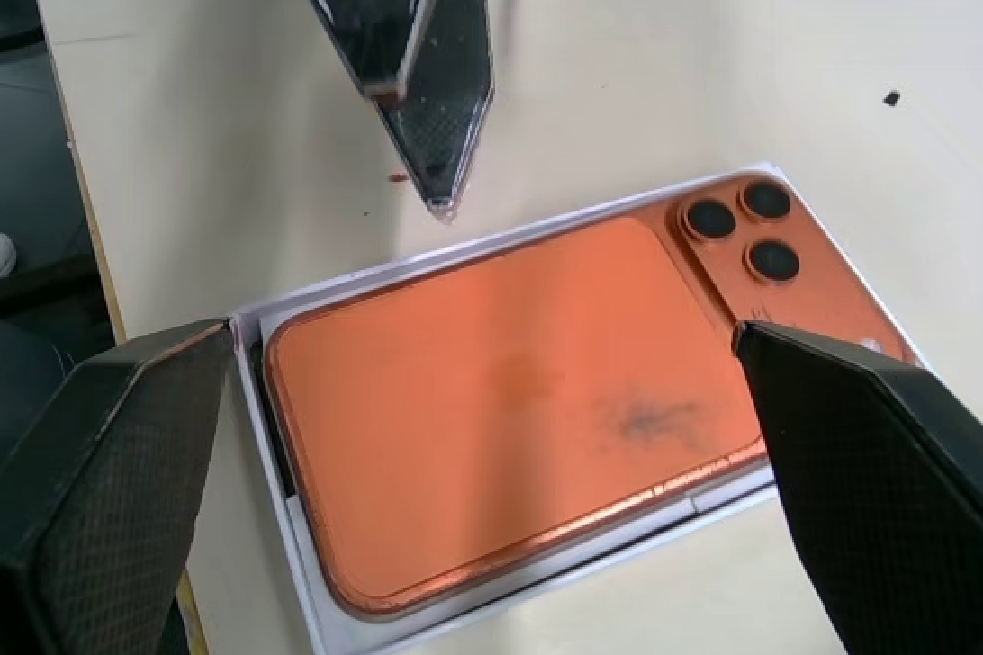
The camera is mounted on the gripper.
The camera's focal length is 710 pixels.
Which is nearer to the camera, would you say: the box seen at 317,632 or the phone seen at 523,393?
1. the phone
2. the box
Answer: 2. the box
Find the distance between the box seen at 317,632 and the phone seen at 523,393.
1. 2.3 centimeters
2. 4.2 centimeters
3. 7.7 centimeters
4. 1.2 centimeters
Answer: 3. 7.7 centimeters
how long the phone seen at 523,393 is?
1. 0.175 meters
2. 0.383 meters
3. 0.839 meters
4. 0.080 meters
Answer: 1. 0.175 meters
